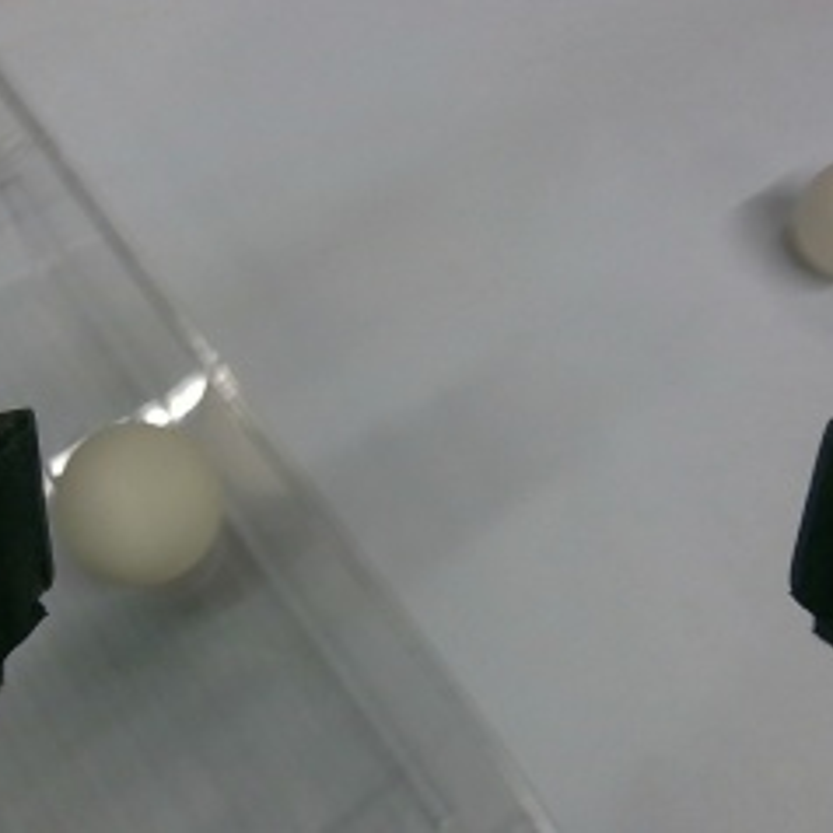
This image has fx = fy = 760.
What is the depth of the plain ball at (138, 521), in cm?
17.5
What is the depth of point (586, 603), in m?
0.215
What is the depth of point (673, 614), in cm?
21.7
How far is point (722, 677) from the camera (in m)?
0.213
